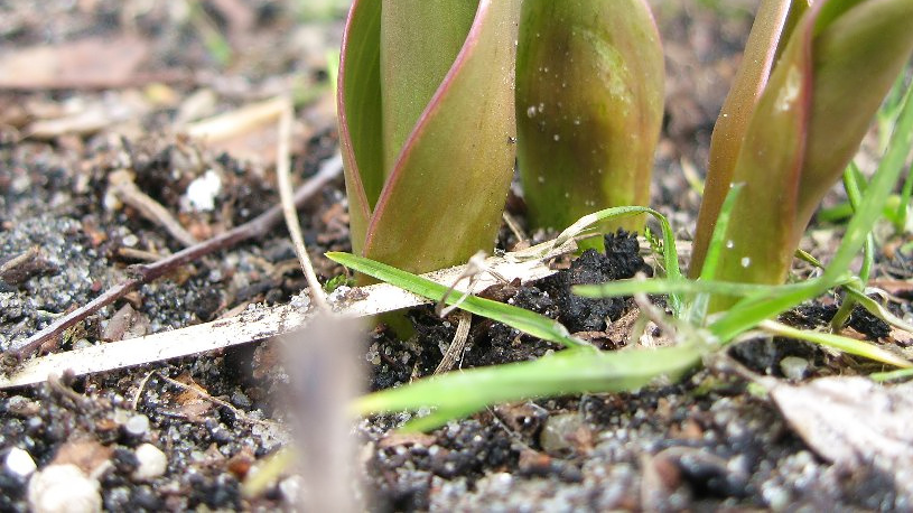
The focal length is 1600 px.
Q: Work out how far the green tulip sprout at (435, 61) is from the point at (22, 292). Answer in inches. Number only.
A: 3.2
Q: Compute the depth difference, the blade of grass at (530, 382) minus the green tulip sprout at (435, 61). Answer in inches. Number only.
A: -1.2
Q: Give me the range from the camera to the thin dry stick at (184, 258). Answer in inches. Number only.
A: 10.3
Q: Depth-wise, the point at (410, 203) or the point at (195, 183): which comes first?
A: point at (410, 203)
